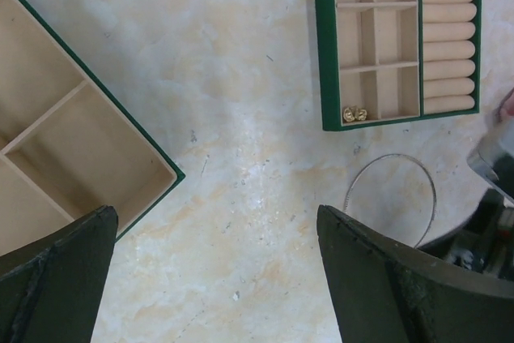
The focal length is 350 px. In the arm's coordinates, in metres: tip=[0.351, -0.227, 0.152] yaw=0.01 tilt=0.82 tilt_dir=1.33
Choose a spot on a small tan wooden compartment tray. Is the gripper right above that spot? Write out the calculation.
Small tan wooden compartment tray: pixel (8, 147)
Going straight down, the gripper lands at: (172, 179)
Error right in the image ~ -0.107 m
Error up in the image ~ 0.026 m
Image right, in the arm's axes = (cos(yaw), sin(yaw)) = (cos(0.01), sin(0.01)) = (1.000, 0.010)
Image up, in the arm's axes = (-sin(yaw), cos(yaw)) = (-0.010, 1.000)
Move = error right * image right + error up * image up = -0.107 * (1.000, 0.010) + 0.026 * (-0.010, 1.000) = (-0.107, 0.025) m
Target = tip + move = (0.351, -0.227) + (-0.107, 0.025) = (0.244, -0.202) m
Length of the move = sqrt((-0.107)**2 + 0.025**2) = 0.110 m
Lined up (within 0.02 m)? 0.110 >= 0.02, so no
